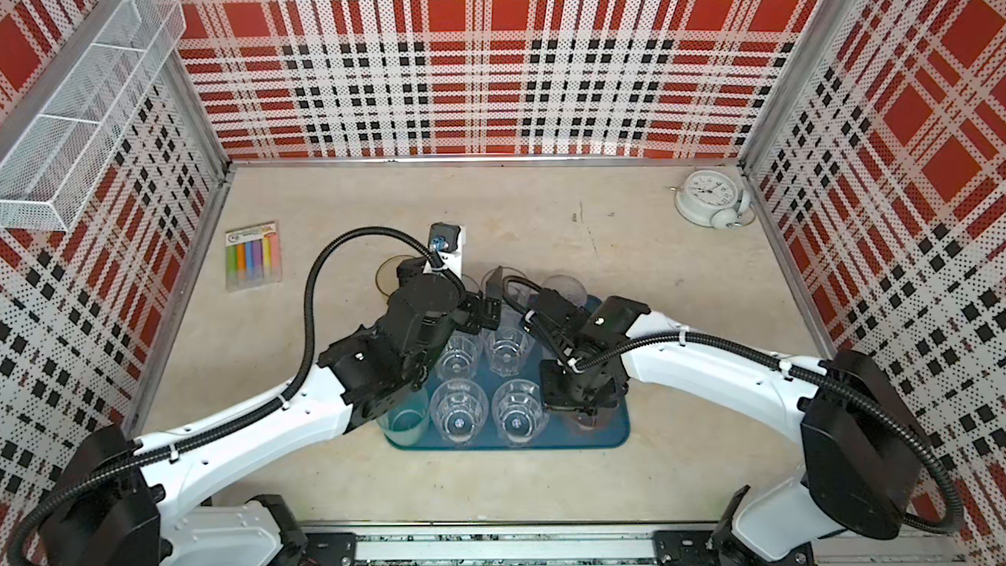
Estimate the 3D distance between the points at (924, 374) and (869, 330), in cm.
11.6
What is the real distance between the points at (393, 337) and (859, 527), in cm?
43.5
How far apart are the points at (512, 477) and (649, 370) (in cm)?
36.9
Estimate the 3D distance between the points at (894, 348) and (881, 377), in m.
0.53
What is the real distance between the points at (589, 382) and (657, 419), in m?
0.28
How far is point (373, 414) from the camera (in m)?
0.56
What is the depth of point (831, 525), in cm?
50.9
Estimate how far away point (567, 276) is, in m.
0.92
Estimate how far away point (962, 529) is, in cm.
74.6
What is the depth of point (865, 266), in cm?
92.4
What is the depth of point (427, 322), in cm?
56.5
